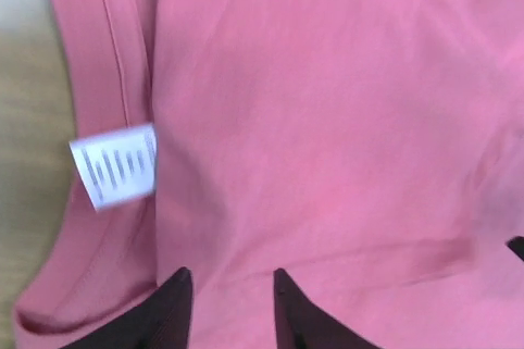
the pink fabric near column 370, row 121 horizontal offset from tool tip	Right: 68 millimetres
